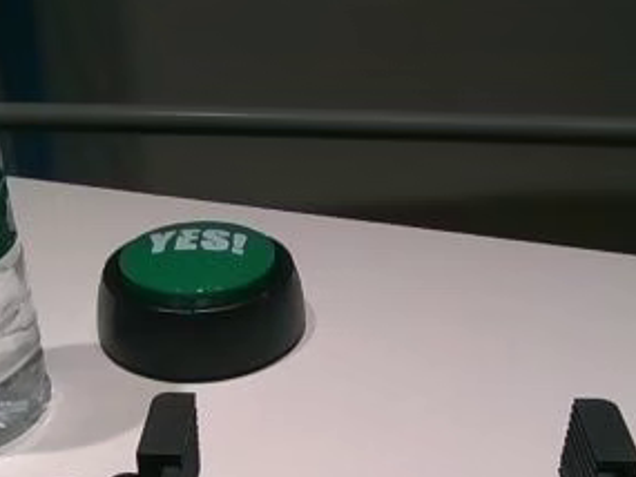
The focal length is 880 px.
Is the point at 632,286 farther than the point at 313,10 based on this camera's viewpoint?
No

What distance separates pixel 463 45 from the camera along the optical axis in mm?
879

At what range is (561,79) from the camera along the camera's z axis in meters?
0.88

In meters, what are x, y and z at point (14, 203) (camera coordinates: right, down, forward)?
(-0.169, -0.019, 0.493)

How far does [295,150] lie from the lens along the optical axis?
3.144 ft

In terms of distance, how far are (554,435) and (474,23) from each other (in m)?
0.63

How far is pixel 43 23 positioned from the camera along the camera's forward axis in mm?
947

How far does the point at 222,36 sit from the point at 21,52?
9.05 inches

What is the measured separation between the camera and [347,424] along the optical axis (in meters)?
0.31

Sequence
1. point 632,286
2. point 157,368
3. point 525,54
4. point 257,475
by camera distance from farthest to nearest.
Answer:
point 525,54 > point 632,286 > point 157,368 > point 257,475

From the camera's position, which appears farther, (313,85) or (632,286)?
(313,85)

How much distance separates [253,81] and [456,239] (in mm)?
528

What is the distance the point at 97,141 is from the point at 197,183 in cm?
12.0

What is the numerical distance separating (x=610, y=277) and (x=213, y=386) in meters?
0.20

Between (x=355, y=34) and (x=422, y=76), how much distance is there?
0.259ft

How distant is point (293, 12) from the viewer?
2.919 feet

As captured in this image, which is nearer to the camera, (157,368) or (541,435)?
(541,435)

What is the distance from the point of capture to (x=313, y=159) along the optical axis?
3.151 ft

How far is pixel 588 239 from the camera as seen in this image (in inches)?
37.47

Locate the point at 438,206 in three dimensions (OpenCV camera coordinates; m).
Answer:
(0.131, -0.034, 0.965)

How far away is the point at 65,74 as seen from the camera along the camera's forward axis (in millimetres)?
968

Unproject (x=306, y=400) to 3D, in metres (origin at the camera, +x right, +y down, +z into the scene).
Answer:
(-0.004, 0.061, 0.327)

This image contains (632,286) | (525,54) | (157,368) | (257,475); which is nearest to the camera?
(257,475)
